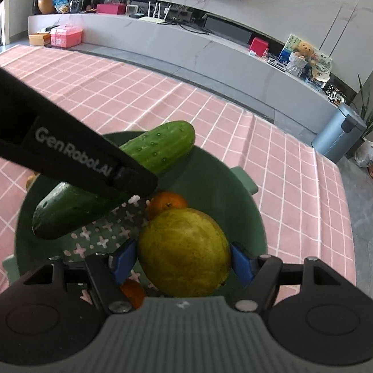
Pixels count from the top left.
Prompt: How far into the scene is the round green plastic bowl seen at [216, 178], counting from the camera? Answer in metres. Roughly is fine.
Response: ~0.21 m

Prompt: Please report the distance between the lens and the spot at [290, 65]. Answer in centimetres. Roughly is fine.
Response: ~132 cm

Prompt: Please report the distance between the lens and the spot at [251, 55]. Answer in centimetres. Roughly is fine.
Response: ~129 cm

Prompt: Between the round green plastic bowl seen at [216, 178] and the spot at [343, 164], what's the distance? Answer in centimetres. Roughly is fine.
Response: ~169 cm

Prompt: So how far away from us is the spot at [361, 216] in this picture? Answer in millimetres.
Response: ~1044 mm

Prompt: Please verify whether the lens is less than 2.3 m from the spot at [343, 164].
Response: yes

